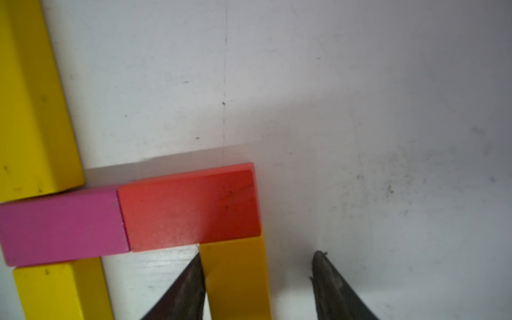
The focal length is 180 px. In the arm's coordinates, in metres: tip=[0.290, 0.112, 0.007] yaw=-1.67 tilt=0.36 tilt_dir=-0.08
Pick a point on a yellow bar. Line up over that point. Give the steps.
Yellow bar: pixel (233, 260)
Spot straight below the gripper: (264, 263)
Offset right in the image ≈ -0.015 m
Offset up in the image ≈ 0.010 m
Image right, in the arm's axes = (cos(yaw), sin(yaw)) = (cos(-1.67), sin(-1.67)) = (-0.099, -0.995)
Image up, in the arm's axes = (-sin(yaw), cos(yaw)) = (0.995, -0.099)
Move = offset right · image right + offset up · image up = -0.015 · (-0.099, -0.995) + 0.010 · (0.995, -0.099) = (0.011, 0.014) m
Goal = tip + move = (0.290, 0.112) + (0.011, 0.014) = (0.301, 0.126) m
Distance to move = √(0.011² + 0.014²) = 0.018 m
Lined up before moving (within 0.02 m)? 0.018 < 0.02, so yes
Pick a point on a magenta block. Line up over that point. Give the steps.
Magenta block: pixel (70, 226)
Spot straight below the gripper: (264, 263)
Offset right in the image ≈ -0.090 m
Offset up in the image ≈ 0.022 m
Image right, in the arm's axes = (cos(yaw), sin(yaw)) = (cos(-1.67), sin(-1.67)) = (-0.099, -0.995)
Image up, in the arm's axes = (-sin(yaw), cos(yaw)) = (0.995, -0.099)
Move = offset right · image right + offset up · image up = -0.090 · (-0.099, -0.995) + 0.022 · (0.995, -0.099) = (0.031, 0.087) m
Goal = tip + move = (0.290, 0.112) + (0.031, 0.087) = (0.321, 0.199) m
Distance to move = √(0.031² + 0.087²) = 0.092 m
Lined up before moving (within 0.02 m)? 0.092 ≥ 0.02, so no
